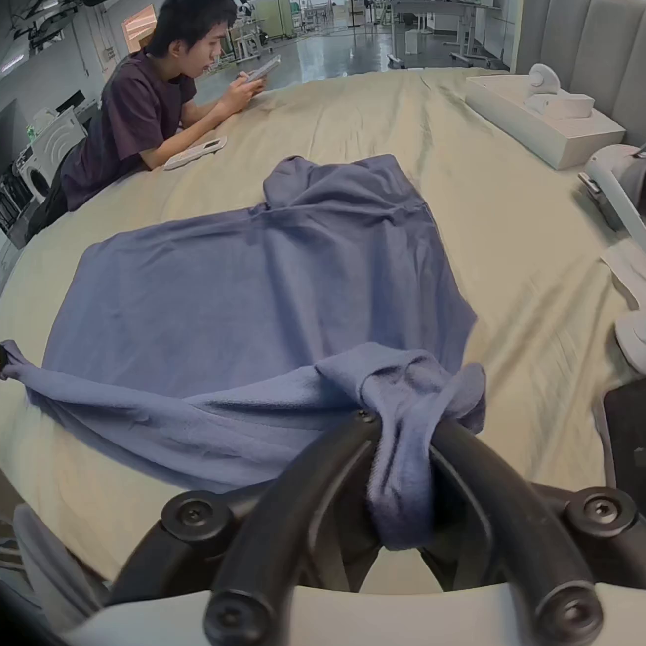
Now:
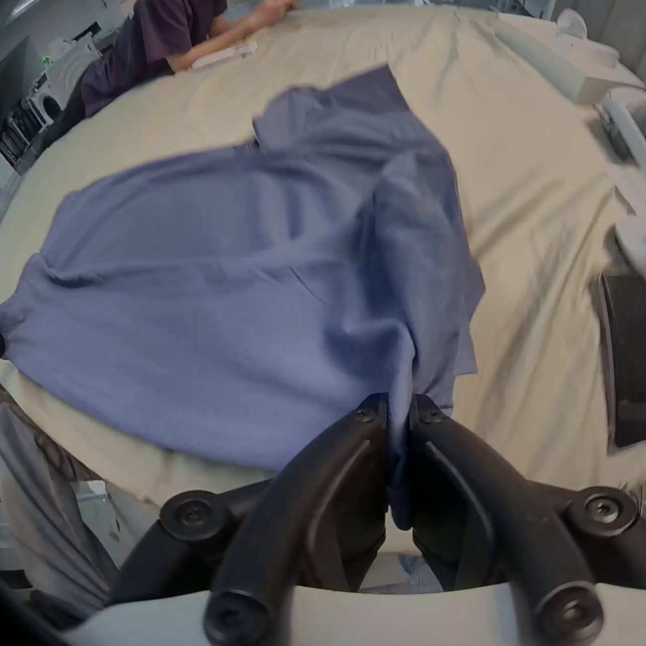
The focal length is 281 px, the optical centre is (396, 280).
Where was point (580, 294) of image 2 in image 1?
[583, 418]
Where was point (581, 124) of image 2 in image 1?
[567, 196]
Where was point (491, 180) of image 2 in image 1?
[483, 309]
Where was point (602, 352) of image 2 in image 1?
[605, 469]
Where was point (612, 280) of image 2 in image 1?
[615, 394]
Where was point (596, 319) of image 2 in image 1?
[599, 441]
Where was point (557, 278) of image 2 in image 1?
[559, 411]
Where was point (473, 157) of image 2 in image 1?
[462, 282]
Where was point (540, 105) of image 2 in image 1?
[525, 188]
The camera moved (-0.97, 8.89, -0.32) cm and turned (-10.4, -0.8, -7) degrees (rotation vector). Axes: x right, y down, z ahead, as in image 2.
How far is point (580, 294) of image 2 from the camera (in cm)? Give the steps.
Same point in image 1: (583, 418)
Lens distortion: too large to triangulate
Depth by eye ~ 20.6 cm
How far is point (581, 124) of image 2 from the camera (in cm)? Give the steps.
Same point in image 1: (567, 196)
Lens distortion: too large to triangulate
Depth by eye ~ 31.5 cm
